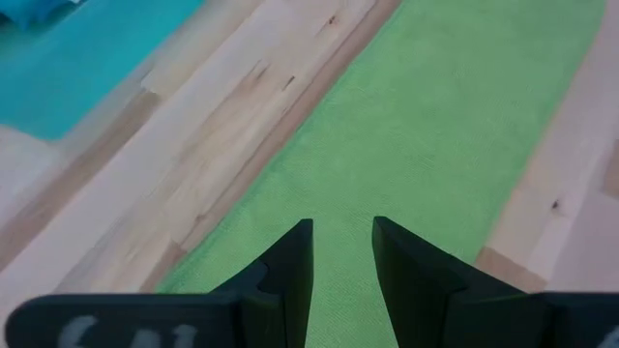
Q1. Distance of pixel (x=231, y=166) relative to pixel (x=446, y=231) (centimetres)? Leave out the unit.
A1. 16.3

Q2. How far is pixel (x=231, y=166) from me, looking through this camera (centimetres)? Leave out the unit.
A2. 24.3

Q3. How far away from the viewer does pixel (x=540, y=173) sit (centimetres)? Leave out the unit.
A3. 22.4

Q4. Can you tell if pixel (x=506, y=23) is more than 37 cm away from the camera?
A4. no

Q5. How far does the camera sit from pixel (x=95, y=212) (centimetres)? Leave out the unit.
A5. 23.4

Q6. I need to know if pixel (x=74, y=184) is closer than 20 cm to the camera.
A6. no

